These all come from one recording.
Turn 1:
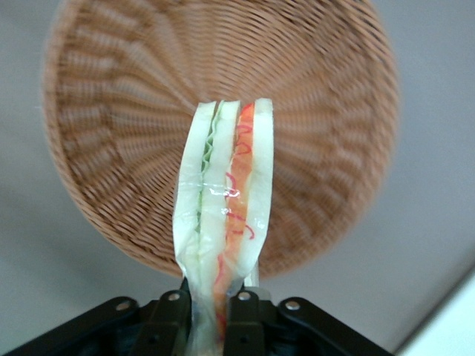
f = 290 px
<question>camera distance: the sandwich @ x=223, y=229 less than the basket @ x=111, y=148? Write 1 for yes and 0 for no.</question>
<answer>1</answer>
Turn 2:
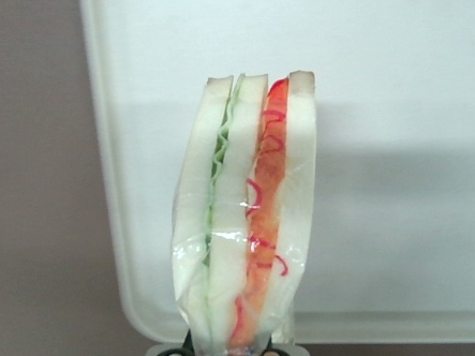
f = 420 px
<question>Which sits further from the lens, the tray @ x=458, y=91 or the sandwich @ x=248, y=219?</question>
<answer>the tray</answer>
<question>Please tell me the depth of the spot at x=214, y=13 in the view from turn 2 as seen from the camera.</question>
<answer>251 millimeters</answer>
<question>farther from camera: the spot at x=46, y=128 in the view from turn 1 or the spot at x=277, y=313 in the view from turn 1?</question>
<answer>the spot at x=46, y=128 in the view from turn 1</answer>
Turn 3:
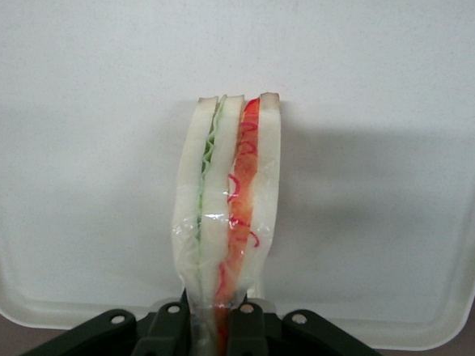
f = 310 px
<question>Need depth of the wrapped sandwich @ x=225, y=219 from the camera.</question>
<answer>131 millimeters</answer>
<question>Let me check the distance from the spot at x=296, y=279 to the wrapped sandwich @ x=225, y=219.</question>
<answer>137 millimeters</answer>
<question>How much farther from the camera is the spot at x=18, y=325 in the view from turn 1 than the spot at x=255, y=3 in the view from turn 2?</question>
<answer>139 millimeters</answer>
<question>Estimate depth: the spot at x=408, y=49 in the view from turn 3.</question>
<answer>186 millimeters</answer>
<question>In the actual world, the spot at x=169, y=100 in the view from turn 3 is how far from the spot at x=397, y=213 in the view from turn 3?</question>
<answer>175 millimeters</answer>
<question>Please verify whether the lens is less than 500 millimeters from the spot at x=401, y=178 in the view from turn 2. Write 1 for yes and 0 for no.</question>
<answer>1</answer>
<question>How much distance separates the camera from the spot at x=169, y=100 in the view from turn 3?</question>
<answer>207 millimeters</answer>
